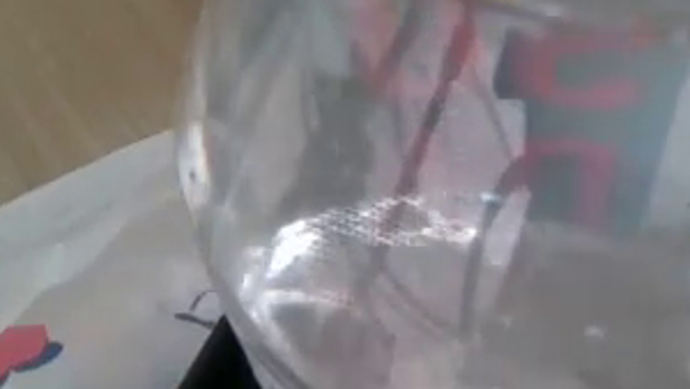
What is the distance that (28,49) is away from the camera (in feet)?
1.194

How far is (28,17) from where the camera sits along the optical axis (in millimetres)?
377

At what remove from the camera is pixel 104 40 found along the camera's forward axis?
36.8cm

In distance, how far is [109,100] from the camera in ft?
1.134

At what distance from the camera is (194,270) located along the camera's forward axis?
0.232 metres

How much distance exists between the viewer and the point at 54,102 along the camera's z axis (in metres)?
0.345

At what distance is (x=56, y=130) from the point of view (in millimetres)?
335

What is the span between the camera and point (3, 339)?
0.213 metres

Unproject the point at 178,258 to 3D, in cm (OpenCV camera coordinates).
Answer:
(-4.9, 2.0, 23.1)

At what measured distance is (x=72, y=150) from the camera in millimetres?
329

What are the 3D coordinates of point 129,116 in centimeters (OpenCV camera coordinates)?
(-9.0, -3.3, 33.9)
